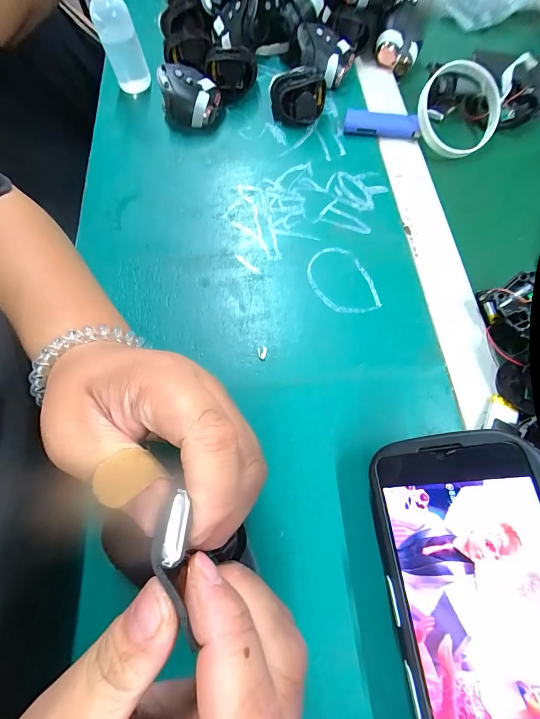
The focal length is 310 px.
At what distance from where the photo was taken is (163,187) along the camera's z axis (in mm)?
302

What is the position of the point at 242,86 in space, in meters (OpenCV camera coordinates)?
(-0.030, -0.302, 0.339)

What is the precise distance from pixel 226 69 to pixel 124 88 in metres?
0.131

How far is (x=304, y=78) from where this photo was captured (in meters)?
0.292

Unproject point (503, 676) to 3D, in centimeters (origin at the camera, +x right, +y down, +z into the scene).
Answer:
(10.4, 14.1, 13.6)

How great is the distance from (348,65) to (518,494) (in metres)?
0.437

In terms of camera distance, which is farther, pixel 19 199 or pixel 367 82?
pixel 367 82

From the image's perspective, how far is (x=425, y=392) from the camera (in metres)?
0.223

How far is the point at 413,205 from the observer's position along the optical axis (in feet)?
0.939

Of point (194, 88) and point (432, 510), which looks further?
point (194, 88)

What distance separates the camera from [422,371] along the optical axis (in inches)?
9.01

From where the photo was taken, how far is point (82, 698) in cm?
8.2

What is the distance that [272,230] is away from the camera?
0.280 meters

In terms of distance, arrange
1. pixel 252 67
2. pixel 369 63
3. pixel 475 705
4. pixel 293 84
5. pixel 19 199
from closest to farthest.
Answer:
pixel 475 705
pixel 19 199
pixel 293 84
pixel 252 67
pixel 369 63

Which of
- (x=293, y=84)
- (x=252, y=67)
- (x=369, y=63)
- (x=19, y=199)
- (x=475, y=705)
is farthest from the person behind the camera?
(x=369, y=63)

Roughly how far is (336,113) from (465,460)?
366mm

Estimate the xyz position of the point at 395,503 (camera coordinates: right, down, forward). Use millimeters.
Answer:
(72, 83, 177)

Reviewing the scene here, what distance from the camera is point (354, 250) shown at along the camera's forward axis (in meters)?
0.270

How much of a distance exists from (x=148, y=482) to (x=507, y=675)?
0.586 feet

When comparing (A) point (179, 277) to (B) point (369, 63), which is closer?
(A) point (179, 277)

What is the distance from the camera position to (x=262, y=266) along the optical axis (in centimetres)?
26.7

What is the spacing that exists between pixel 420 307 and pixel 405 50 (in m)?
0.323

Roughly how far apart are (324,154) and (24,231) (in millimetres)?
273
